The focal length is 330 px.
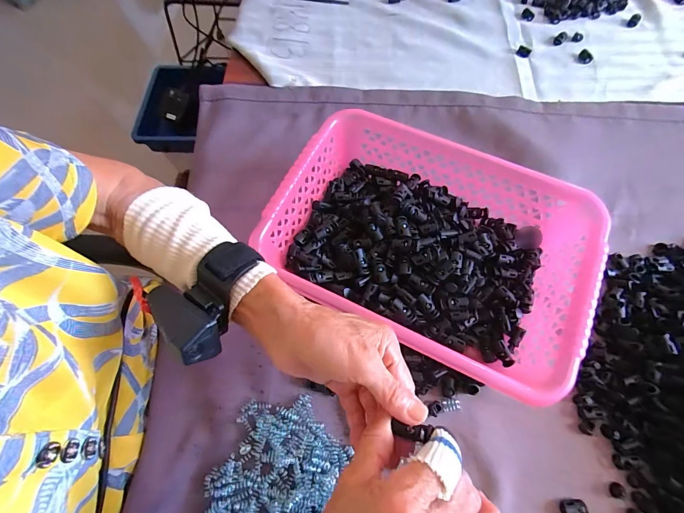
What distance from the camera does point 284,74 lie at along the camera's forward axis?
0.50 metres

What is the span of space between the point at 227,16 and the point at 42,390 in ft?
4.70

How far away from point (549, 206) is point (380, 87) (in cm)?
29.1

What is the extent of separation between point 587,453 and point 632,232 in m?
0.26

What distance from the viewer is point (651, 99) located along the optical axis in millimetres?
477

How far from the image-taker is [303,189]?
14.35 inches

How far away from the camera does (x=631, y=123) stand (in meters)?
0.46

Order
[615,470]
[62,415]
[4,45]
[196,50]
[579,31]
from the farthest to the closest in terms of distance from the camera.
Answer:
[4,45] > [196,50] > [579,31] > [615,470] > [62,415]

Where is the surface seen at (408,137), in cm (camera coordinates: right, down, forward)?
(7.5, -13.2, 37.4)

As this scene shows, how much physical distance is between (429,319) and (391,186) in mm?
166

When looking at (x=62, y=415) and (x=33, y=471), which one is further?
(x=62, y=415)

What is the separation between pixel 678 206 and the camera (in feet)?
1.34

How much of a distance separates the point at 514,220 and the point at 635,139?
22.7 cm

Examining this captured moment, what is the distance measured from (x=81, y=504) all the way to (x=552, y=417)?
0.41 meters

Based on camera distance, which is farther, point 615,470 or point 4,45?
point 4,45

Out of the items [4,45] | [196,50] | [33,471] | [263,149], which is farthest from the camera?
[4,45]

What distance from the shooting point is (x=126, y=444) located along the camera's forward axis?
11.48 inches

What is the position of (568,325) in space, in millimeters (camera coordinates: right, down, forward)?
(201, 61, 296)

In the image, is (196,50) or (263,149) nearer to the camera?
(263,149)

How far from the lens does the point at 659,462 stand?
0.30 meters

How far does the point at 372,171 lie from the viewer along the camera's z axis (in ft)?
1.37

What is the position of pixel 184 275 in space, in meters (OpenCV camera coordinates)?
(-0.128, 0.015, 0.272)

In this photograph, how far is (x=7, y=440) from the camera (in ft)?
0.62
